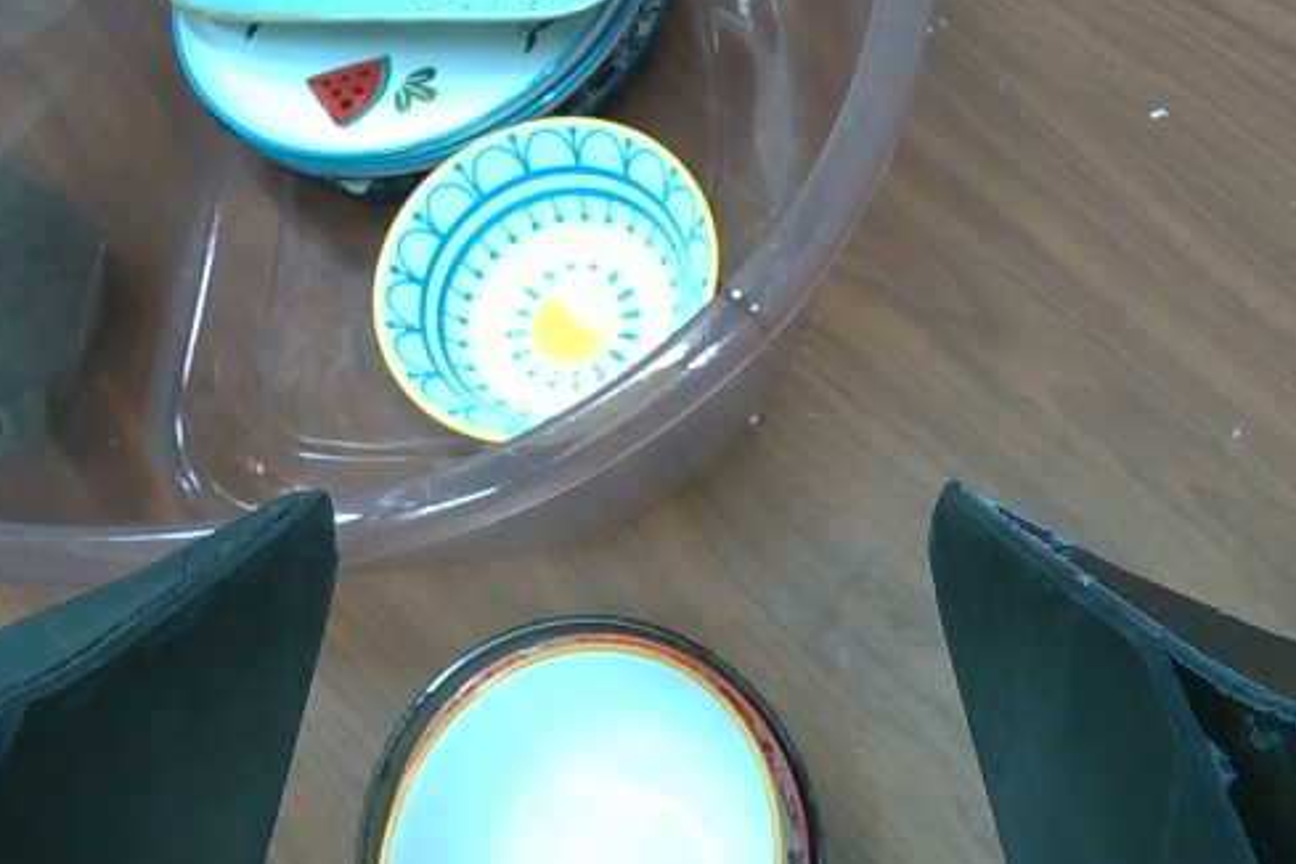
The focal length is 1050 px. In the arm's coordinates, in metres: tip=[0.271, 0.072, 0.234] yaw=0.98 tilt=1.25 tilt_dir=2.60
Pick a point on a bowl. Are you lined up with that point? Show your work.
Bowl: at (592, 833)
Where the gripper would land if lowered vertically: (746, 675)
Offset right in the image ≈ -0.042 m
Offset up in the image ≈ -0.049 m
Image right, in the arm's axes = (cos(yaw), sin(yaw)) = (cos(0.98), sin(0.98)) = (0.557, 0.830)
Image up, in the arm's axes = (-sin(yaw), cos(yaw)) = (-0.830, 0.557)
Move = offset right × image right + offset up × image up = -0.042 × (0.557, 0.830) + (-0.049) × (-0.830, 0.557) = (0.017, -0.062) m
Target = tip + move = (0.271, 0.072) + (0.017, -0.062) = (0.288, 0.010) m
Length of the move = √(0.017² + (-0.062)²) = 0.064 m
Lined up (within 0.02 m)? 0.064 ≥ 0.02, so no
